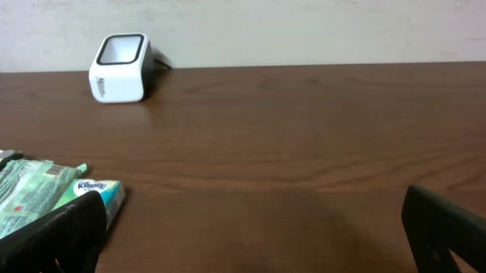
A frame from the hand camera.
| sideways move to the pale green wipes pack located at 24,190 | left: 223 mm |
| remaining stroke from the fingertips to the pale green wipes pack located at 24,190 | 154 mm |
